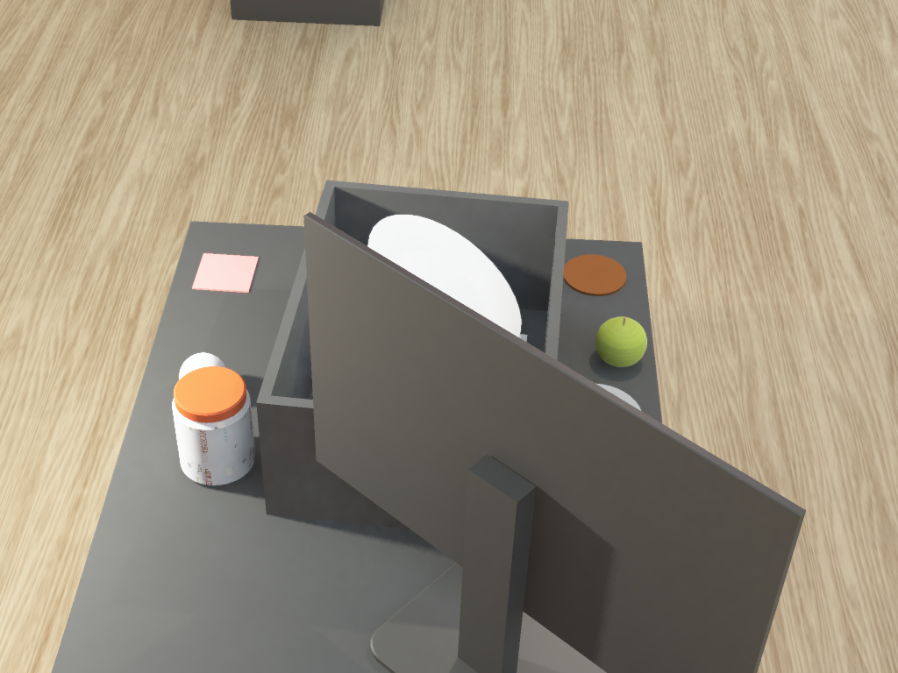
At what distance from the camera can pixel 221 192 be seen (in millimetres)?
3317

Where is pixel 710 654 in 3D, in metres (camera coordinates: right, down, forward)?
(0.212, 0.257, 1.097)

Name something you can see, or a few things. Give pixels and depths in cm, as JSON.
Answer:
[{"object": "coaster", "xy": [595, 275], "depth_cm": 181.5}, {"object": "tile", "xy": [225, 272], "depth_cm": 179.9}]

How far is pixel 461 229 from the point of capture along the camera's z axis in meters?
1.687

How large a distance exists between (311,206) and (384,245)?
1.786m

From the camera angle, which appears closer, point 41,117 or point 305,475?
point 305,475

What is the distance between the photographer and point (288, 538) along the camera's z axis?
1462 mm

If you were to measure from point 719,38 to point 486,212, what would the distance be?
2.531m

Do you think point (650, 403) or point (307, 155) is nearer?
point (650, 403)

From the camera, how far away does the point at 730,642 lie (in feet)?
3.517

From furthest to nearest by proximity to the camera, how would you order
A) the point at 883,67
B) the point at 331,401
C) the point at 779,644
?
the point at 883,67, the point at 779,644, the point at 331,401

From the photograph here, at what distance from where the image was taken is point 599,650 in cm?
120.9

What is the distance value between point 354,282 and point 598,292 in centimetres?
65.7

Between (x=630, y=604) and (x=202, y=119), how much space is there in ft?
8.761

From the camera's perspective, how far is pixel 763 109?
12.070 feet

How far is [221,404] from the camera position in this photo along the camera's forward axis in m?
1.453

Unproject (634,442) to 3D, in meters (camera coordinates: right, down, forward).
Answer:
(0.141, 0.081, 1.035)

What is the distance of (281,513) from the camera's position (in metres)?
1.482
